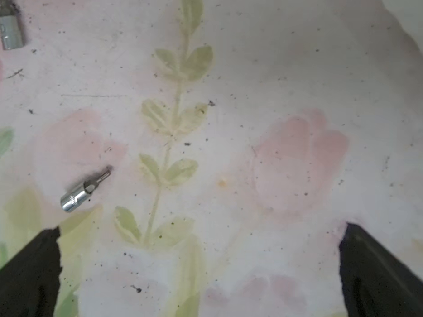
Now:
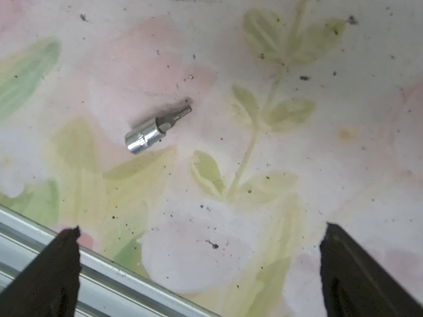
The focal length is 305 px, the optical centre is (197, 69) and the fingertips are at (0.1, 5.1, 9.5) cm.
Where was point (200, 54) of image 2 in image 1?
[114, 132]
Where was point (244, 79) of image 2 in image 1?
[146, 147]
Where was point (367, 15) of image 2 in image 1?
[220, 99]
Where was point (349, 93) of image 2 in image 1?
[219, 153]
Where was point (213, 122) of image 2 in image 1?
[127, 182]
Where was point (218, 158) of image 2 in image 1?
[134, 211]
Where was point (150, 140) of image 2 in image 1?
[79, 199]
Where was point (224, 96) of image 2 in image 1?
[134, 161]
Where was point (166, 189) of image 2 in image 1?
[96, 242]
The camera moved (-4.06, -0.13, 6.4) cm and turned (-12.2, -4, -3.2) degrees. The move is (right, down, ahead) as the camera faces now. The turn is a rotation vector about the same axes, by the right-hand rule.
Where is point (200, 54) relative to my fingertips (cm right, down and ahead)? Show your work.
In image 1: (114, 132)
Lens distortion: small
Corrected for the turn = (114, 132) rotated by (12.2, 4, 3.2) degrees = (136, 62)
Disparity in x = 136 − 200 = -64 px
Pixels from centre = 136 − 197 = -61 px
Depth = (focal length × move right − pixels from centre × move ahead) ÷ disparity = (305 × (-4.06) − (-61) × 6.4) ÷ (-64) = (-1238.3 − (-390.4)) ÷ (-64) = -847.9 ÷ (-64) = 13.2 cm
Right of the camera = (x − centre x) × depth ÷ focal length = (200 − 197) × 13.2 ÷ 305 = 0.1 cm
Down from the camera = (y − centre y) × depth ÷ focal length = (54 − 69) × 13.2 ÷ 305 = -0.6 cm
Offset = (right, down, depth) − fingertips = (0.1, -0.6, 13.2) − (0.1, 5.1, 9.5) = (0.0, -5.7, 3.7) cm
Would closing now pinch that exact spot? no
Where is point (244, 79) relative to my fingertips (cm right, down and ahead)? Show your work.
In image 1: (146, 147)
Lens distortion: small
Corrected for the turn = (146, 147) rotated by (12.2, 4, 3.2) degrees = (167, 78)
Disparity in x = 167 − 244 = -77 px
Pixels from centre = 167 − 197 = -30 px
Depth = (focal length × move right − pixels from centre × move ahead) ÷ disparity = (305 × (-4.06) − (-30) × 6.4) ÷ (-77) = (-1238.3 − (-192)) ÷ (-77) = -1046.3 ÷ (-77) = 13.6 cm
Right of the camera = (x − centre x) × depth ÷ focal length = (244 − 197) × 13.6 ÷ 305 = 2.1 cm
Down from the camera = (y − centre y) × depth ÷ focal length = (79 − 69) × 13.6 ÷ 305 = 0.4 cm
Offset = (right, down, depth) − fingertips = (2.1, 0.4, 13.6) − (0.1, 5.1, 9.5) = (2.0, -4.7, 4.1) cm
Would closing now pinch that exact spot? no
